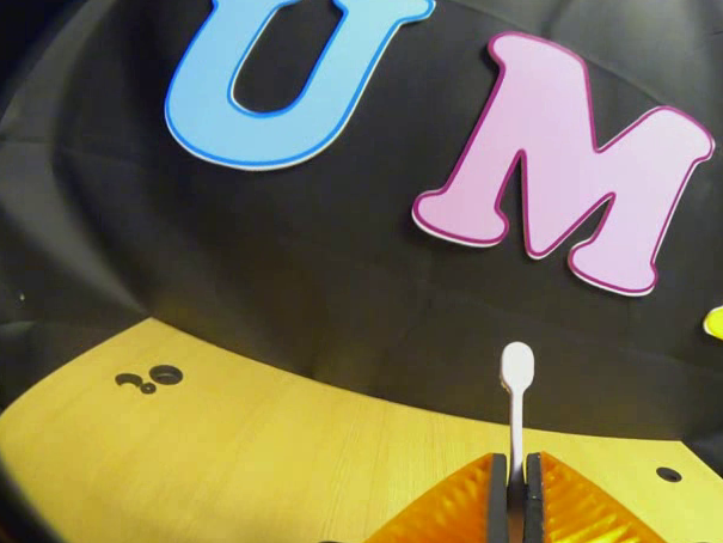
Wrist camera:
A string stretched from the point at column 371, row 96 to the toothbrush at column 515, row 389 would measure 16 inches.
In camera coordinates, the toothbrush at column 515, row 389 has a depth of 6 inches.
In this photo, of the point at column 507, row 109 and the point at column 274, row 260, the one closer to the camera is the point at column 507, row 109.
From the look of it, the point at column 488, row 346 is 20 inches from the camera.
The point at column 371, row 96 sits 16 inches from the camera.
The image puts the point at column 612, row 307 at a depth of 17 inches.
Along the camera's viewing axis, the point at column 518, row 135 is 16 inches out.
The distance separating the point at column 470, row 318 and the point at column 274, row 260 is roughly 11 inches.
